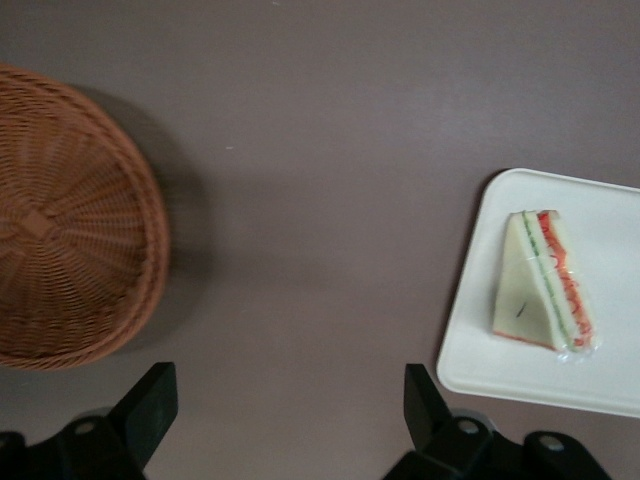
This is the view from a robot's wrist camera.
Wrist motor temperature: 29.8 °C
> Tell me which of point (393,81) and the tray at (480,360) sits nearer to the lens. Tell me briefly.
Looking at point (393,81) and the tray at (480,360), the camera sits closer to point (393,81).
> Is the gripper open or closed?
Open
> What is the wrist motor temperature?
29.8 °C
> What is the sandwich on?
The sandwich is on a white tray.
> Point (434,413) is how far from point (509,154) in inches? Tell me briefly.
The estimated distance from point (434,413) to point (509,154) is 13.9 inches.
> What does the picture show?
A robot gripper is over a grey surface with a round brown wicker basket on the left and a wrapped sandwich on a white tray on the right.
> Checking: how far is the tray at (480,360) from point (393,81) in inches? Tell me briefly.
The real-world distance between the tray at (480,360) and point (393,81) is approximately 12.8 inches.
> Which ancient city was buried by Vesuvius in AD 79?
Pompeii
